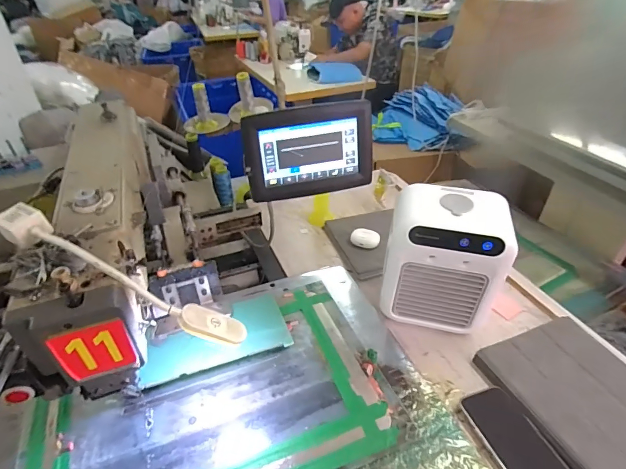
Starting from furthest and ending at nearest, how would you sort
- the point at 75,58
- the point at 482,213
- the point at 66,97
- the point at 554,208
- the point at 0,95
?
the point at 75,58, the point at 66,97, the point at 554,208, the point at 0,95, the point at 482,213

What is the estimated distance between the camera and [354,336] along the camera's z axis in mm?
603

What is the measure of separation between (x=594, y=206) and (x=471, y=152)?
0.54m

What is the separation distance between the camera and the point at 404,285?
1.924 ft

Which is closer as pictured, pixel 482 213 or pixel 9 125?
pixel 482 213

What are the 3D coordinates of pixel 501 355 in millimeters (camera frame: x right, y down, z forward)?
(277, 180, 574)

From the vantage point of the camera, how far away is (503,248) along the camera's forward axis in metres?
0.50

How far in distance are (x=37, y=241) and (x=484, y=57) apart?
251.8cm

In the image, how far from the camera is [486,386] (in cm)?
54.9

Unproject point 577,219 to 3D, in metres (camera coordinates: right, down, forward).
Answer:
(0.967, -0.054, 1.442)

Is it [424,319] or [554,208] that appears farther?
[554,208]

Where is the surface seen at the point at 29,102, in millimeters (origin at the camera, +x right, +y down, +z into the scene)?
(-1150, -536, 1450)

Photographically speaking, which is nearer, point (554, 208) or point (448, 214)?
point (448, 214)

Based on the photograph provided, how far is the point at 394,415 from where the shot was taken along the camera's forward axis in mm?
505

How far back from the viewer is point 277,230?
83.7cm

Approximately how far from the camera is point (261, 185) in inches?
23.15

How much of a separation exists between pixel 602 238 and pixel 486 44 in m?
1.42

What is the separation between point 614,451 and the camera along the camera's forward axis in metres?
0.47

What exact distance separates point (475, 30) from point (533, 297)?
6.941 ft

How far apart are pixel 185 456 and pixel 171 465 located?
1.9cm

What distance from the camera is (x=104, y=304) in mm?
353

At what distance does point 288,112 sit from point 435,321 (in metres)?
0.41

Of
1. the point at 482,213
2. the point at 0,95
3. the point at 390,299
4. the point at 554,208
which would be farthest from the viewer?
the point at 554,208
